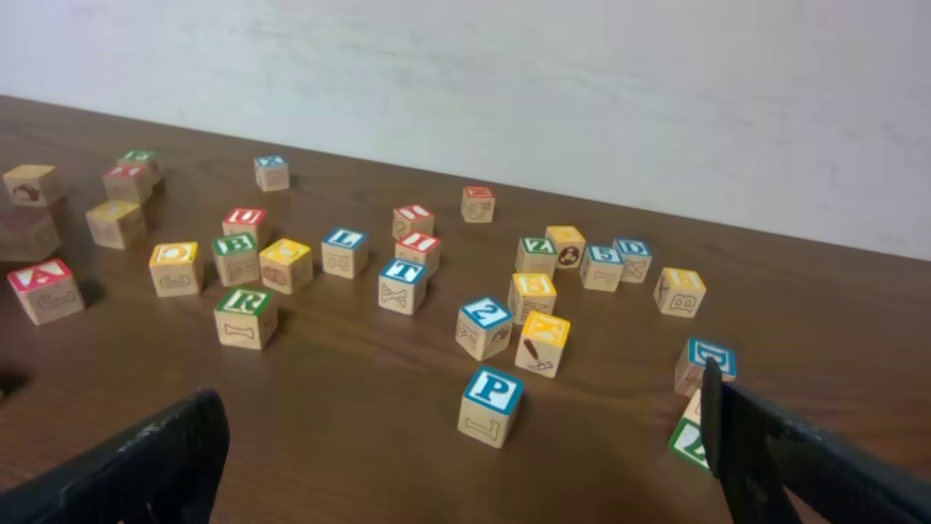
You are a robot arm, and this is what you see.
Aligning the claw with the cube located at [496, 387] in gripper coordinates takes 20 millimetres to the right and 114 millimetres down.
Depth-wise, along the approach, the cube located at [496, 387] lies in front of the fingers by 152 millimetres.
